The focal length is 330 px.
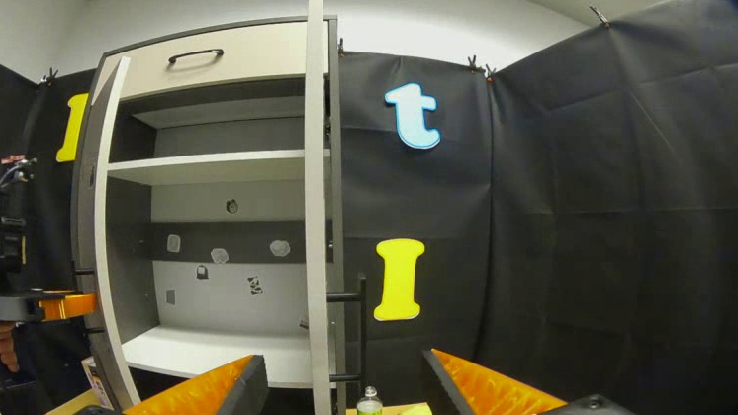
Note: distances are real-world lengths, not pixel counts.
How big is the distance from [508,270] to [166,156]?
101.8cm

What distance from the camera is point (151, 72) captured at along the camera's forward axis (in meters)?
0.422

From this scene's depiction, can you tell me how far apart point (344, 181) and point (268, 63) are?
0.487 meters

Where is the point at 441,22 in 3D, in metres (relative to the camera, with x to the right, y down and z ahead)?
(0.313, -0.842, 1.053)

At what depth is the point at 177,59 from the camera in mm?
433

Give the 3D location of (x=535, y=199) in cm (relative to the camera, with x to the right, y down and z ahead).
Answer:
(48.7, -2.8, 83.4)

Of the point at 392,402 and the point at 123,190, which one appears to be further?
the point at 392,402

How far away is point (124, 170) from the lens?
17.79 inches

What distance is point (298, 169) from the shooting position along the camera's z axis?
58.6 cm

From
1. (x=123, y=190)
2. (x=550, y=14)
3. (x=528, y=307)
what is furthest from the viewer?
(x=550, y=14)

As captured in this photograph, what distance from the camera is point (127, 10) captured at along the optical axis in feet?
2.778

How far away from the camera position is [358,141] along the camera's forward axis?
916 millimetres

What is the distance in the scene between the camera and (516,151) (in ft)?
2.967

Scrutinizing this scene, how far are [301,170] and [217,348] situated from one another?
45.9 cm

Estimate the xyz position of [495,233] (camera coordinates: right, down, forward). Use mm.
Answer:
(405, 90, 954)

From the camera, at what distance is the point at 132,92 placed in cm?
41.4

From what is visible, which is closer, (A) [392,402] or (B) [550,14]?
(A) [392,402]

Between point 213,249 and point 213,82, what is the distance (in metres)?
0.443

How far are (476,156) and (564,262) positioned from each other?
1.503 feet

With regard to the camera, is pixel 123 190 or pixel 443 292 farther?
pixel 443 292

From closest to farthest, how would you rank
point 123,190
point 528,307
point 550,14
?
point 123,190 < point 528,307 < point 550,14

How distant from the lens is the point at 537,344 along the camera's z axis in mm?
740

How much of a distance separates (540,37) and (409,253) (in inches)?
51.69
